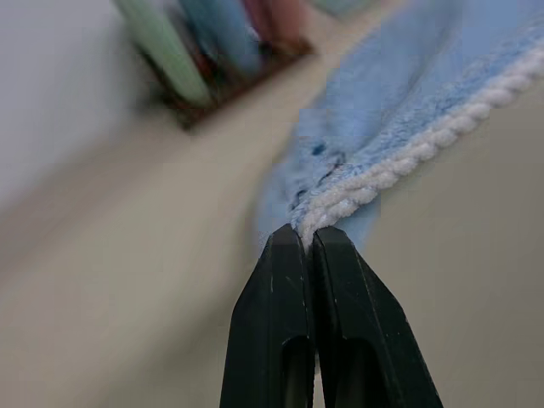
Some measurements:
Question: Tell me if the spot at pixel (416, 154) is beyond 0.2 m from the camera.
Answer: No

Question: Which one is farther, camera-wise: the spot at pixel (239, 37) or the spot at pixel (298, 286)?
Answer: The spot at pixel (239, 37)

Question: The spot at pixel (276, 14) — depth?
Answer: 0.400 m

Question: the depth at the spot at pixel (328, 211)?
Answer: 0.097 m

Question: How far apart are the spot at pixel (239, 37) and the spot at pixel (416, 154) in real space, point to point?
Answer: 0.347 m

